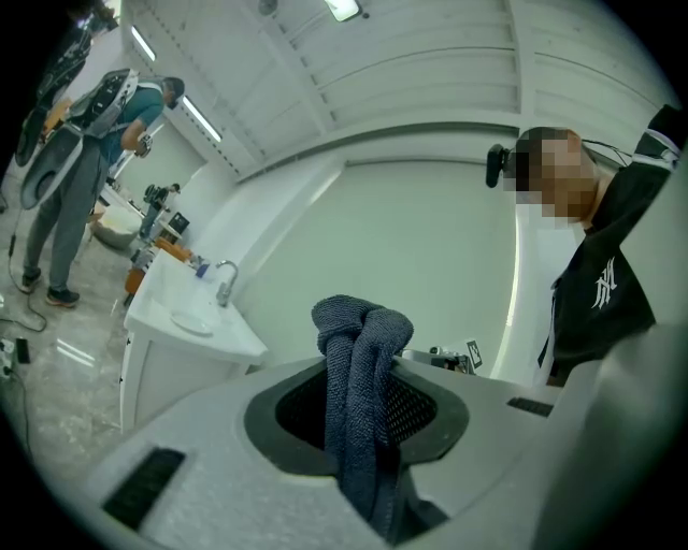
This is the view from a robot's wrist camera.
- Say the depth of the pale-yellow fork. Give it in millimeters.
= Pale-yellow fork not found.
- Compute the depth of the spot at pixel <476, 327> in camera coordinates. Give it in millimeters.
= 529
- Can the camera see the cloth right now? Return a boolean.
= True
